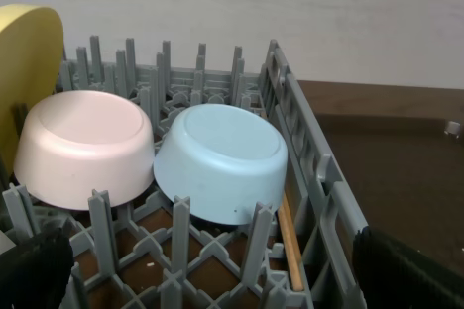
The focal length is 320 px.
<question>For alignment with the chopstick @ <290, 248>, what lateral step should the arm take?</question>
<answer>0.068m right</answer>
<question>Which way, up or down in its own camera frame, should the end effector shift to point directly at the chopstick @ <290, 248>?</question>
<answer>down</answer>
<question>What's the forward offset of the chopstick @ <290, 248> from the fingertips along the tool axis?</question>
<answer>0.124m</answer>
